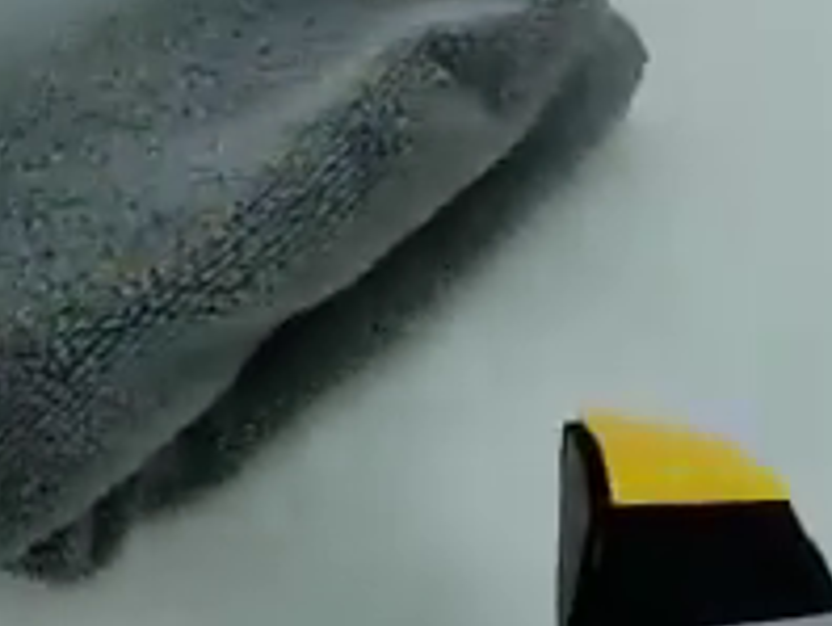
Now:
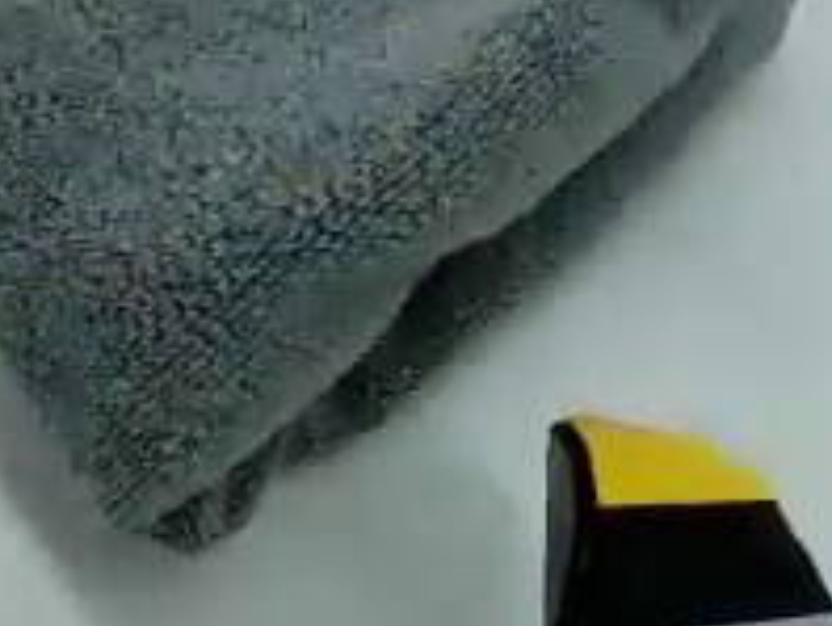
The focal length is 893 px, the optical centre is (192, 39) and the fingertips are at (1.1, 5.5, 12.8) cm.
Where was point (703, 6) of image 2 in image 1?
[526, 87]
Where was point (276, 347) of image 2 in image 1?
[112, 407]
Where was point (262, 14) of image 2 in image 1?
[111, 115]
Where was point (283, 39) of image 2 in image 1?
[128, 138]
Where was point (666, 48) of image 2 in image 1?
[488, 128]
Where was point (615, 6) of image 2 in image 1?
[430, 95]
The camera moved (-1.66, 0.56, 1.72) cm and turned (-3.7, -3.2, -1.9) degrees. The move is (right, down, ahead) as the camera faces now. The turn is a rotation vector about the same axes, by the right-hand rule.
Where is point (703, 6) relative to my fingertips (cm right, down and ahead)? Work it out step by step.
In image 1: (526, 87)
Lens distortion: too large to triangulate
Depth by eye ≈ 13.9 cm
Right of the camera ≈ 9.0 cm
Down from the camera ≈ -0.6 cm
From the fingertips = (right, down, depth) - fingertips = (9.0, -0.6, 13.9) - (1.1, 5.5, 12.8) = (7.9, -6.1, 1.1) cm
Would the fingertips close on that exact spot? no
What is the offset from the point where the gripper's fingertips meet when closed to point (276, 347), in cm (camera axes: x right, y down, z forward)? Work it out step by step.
In image 1: (112, 407)
Lens distortion: significant, but it mostly cancels in the depth
Without the rotation = (112, 407) rotated by (3.7, 3.2, 1.9) degrees = (153, 338)
Disparity in x = 153 - 276 = -123 px
Pixels from centre = 153 - 192 = -39 px
Depth = (focal length × move right - pixels from centre × move ahead) / disparity = (893 × (-1.66) - (-39) × 1.72) / (-123) = (-1482.38 - (-67.08)) / (-123) = -1415.3 / (-123) = 11.5 cm
Right of the camera ≈ 1.1 cm
Down from the camera ≈ 4.2 cm
From the fingertips = (right, down, depth) - fingertips = (1.1, 4.2, 11.5) - (1.1, 5.5, 12.8) = (0.0, -1.3, -1.3) cm
Would the fingertips close on that exact spot? maybe
